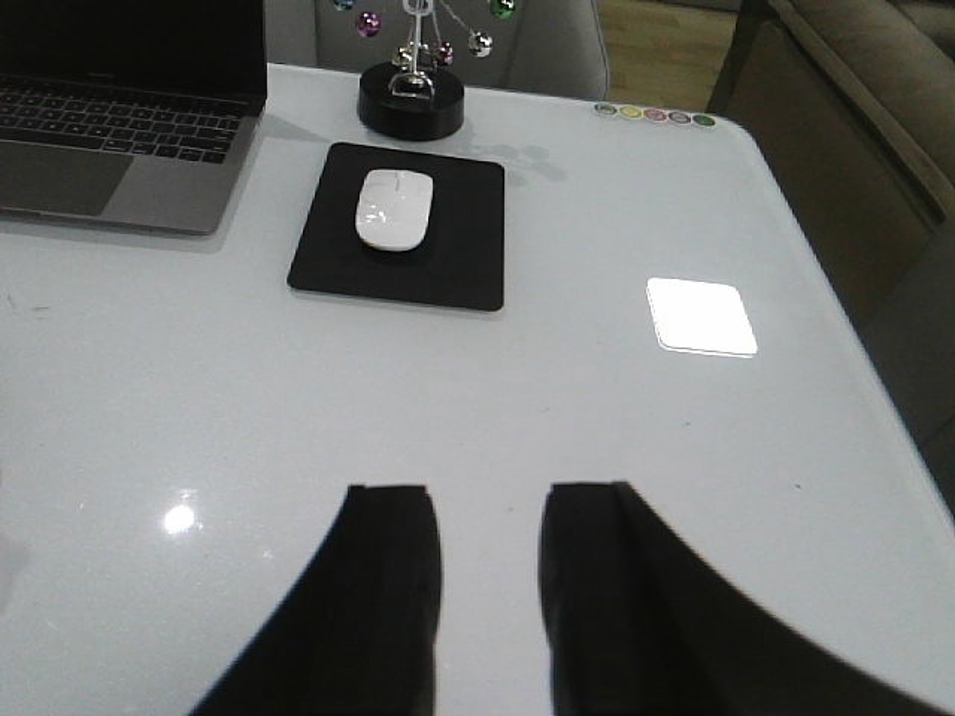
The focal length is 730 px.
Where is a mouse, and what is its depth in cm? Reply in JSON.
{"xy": [393, 212], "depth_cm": 59.0}
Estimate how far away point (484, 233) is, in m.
0.620
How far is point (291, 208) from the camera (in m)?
0.613
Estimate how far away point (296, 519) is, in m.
0.415
